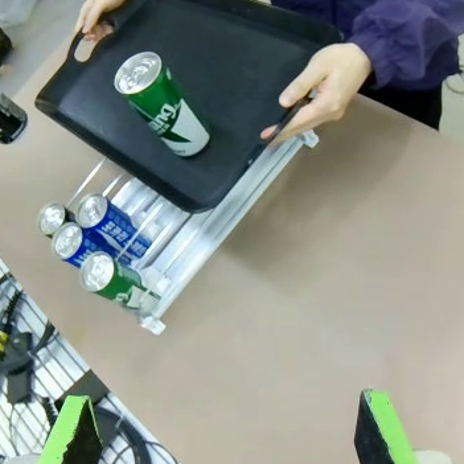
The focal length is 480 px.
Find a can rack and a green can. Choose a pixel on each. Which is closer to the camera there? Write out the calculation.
Can rack: at (185, 239), depth ≈ 72.0 cm
Green can: at (109, 279), depth ≈ 58.0 cm
Compare the depths: 58.0 < 72.0
Answer: green can
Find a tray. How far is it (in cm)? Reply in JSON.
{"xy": [232, 49], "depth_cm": 60.0}
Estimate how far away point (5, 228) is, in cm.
88.2
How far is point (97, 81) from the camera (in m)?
0.68
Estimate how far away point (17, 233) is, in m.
0.86
